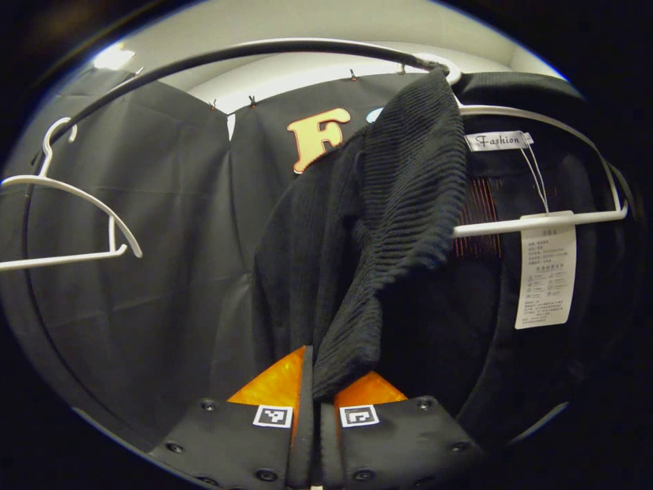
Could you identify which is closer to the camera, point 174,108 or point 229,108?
point 174,108

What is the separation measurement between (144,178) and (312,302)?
2.586 ft

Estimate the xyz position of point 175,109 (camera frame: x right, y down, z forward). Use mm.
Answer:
(-674, -706, 620)

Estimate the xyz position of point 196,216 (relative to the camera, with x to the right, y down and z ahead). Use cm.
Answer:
(-52.7, -13.3, 77.0)

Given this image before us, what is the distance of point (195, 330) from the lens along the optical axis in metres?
0.653

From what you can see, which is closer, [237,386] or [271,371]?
[271,371]

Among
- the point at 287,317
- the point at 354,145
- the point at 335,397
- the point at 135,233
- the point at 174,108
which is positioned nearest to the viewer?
the point at 335,397

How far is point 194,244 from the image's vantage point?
740 mm

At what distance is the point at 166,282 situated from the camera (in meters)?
0.582

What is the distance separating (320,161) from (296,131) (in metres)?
0.893

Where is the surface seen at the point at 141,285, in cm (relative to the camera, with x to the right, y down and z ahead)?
(-57.0, 14.0, 48.1)

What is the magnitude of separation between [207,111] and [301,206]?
1.225m

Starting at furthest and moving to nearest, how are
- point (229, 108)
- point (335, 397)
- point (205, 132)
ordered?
point (229, 108)
point (205, 132)
point (335, 397)

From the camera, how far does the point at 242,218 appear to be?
990 mm

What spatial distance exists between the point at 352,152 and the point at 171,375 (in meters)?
0.866

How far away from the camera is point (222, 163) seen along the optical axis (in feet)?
3.126

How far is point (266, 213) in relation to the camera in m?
0.950

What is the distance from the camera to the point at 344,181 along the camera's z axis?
138mm

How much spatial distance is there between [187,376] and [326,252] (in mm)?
832

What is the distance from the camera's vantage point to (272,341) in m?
0.186

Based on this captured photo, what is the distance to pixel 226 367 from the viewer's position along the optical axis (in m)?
0.711

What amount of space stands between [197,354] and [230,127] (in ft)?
4.402
